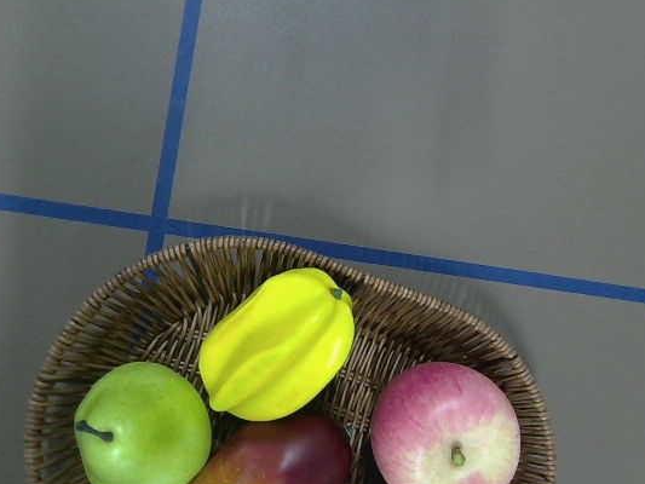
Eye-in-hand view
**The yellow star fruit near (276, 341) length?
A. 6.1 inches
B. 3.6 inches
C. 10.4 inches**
B.

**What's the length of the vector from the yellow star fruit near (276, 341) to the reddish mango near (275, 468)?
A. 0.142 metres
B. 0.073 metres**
B.

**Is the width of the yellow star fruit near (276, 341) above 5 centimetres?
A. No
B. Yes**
B.

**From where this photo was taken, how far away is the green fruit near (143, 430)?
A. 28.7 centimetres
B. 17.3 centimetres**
A.

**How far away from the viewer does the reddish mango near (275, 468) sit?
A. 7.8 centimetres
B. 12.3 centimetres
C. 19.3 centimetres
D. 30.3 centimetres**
D.

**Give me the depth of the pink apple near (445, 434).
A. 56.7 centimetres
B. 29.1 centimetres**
B.

